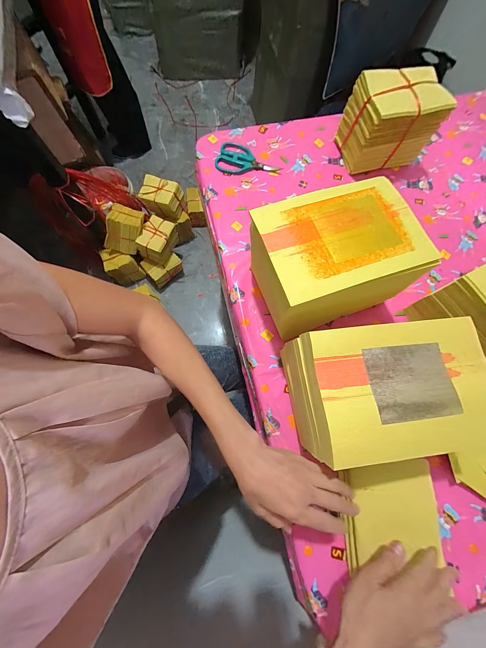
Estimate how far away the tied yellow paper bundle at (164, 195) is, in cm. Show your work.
Opposite edges: (140, 188), (184, 205)
Actual size ≈ 22.8 cm
Apparent size = sqrt((184 - 140)^2 + (205 - 188)^2) = 47 px
Focal length ≈ 250 px
Depth = focal length * actual size / apparent size = 250 * 22.8 / 47 = 121.3 cm
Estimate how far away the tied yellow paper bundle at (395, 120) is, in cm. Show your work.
Opposite edges: (344, 107), (455, 107)
Actual size ≈ 24.1 cm
Apparent size = 455 - 344 = 111 px
Depth = focal length * actual size / apparent size = 250 * 24.1 / 111 = 54.3 cm
